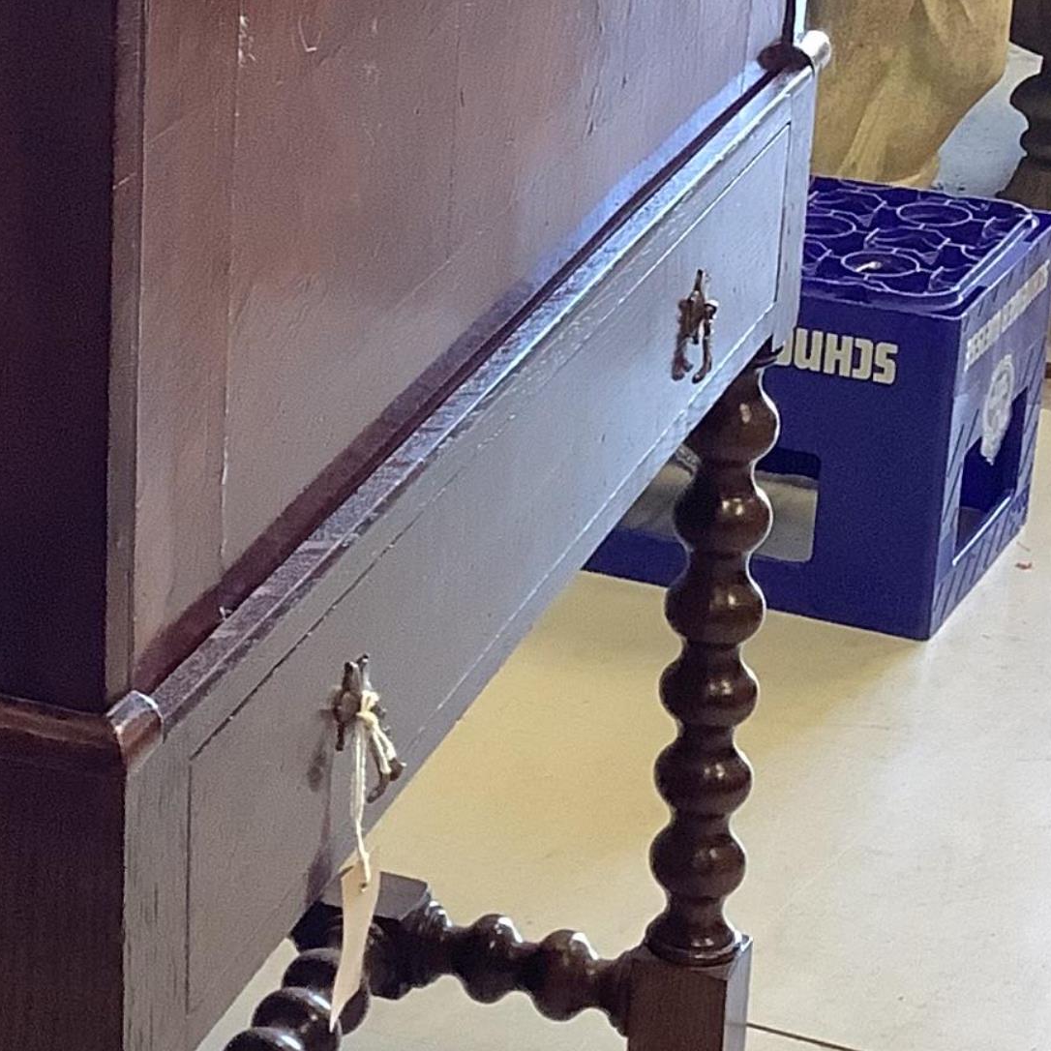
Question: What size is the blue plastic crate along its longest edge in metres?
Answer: 0.35

